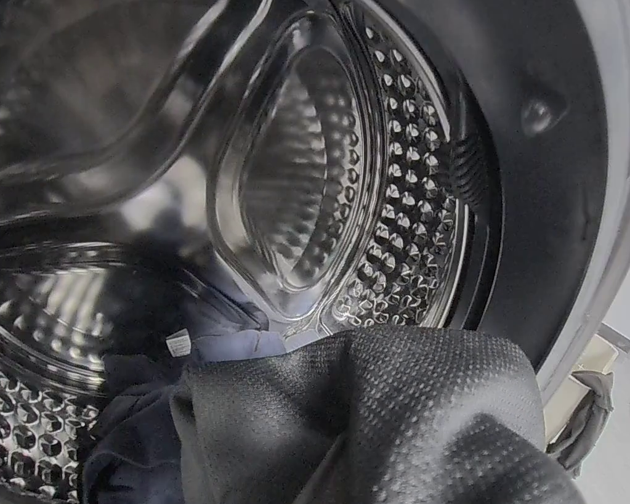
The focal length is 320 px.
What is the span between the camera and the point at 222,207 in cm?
31.8

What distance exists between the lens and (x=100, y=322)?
0.339 meters

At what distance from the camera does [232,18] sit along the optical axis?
0.251 m

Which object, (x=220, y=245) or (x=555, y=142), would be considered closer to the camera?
(x=555, y=142)

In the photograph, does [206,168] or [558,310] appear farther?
[206,168]

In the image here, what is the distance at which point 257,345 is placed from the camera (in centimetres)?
37.6

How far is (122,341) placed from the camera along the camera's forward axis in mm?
361

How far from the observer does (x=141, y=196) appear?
0.900 feet

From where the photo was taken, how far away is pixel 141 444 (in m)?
0.170

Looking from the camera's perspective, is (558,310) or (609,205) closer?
(609,205)

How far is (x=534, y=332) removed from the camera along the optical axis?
13.5cm

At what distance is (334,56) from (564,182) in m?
0.292

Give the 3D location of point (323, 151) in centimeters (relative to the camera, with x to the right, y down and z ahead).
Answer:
(0.8, -11.9, 37.3)

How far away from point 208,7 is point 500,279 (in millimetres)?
318

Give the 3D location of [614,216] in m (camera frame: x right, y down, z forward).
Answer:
(0.098, -0.013, 0.077)

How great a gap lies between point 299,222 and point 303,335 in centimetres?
15.9

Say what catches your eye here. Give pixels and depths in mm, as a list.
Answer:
- drum (326, 161): 379 mm

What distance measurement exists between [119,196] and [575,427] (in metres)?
0.700
